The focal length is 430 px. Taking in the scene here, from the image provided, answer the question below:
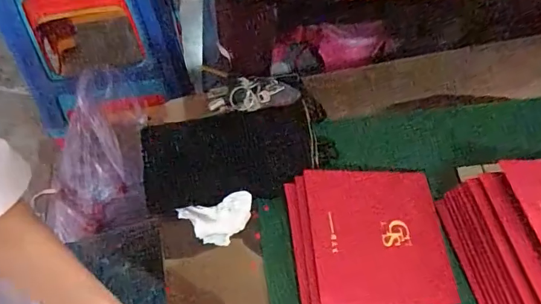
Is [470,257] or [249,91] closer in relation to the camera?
[470,257]

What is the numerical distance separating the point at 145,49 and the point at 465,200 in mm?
639

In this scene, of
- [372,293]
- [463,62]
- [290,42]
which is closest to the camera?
[372,293]

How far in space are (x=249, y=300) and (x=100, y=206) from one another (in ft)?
1.521

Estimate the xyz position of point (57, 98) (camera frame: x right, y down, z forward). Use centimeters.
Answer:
(-43.6, -10.9, 86.4)

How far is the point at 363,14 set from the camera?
47.3cm

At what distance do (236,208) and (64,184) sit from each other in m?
0.508

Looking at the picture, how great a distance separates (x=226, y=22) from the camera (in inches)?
19.11

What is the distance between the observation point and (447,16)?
0.490 meters

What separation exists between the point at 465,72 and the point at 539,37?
4.57 inches

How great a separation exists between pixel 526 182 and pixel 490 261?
3.23 inches

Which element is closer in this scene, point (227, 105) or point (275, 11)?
point (275, 11)

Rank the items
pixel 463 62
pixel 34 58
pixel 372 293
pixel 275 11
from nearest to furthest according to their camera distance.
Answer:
pixel 372 293 < pixel 275 11 < pixel 463 62 < pixel 34 58

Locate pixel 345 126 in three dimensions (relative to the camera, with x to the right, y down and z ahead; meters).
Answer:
(0.090, -0.031, 0.534)

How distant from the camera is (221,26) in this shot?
1.621 feet

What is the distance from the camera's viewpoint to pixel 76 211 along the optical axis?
2.632 ft

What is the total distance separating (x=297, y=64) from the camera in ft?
1.780

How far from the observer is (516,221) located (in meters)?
0.411

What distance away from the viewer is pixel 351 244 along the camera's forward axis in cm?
43.5

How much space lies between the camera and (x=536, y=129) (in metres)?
0.529

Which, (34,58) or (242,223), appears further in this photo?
(34,58)

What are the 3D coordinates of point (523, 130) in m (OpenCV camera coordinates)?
(0.296, -0.025, 0.528)

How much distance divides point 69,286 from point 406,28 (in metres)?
0.433
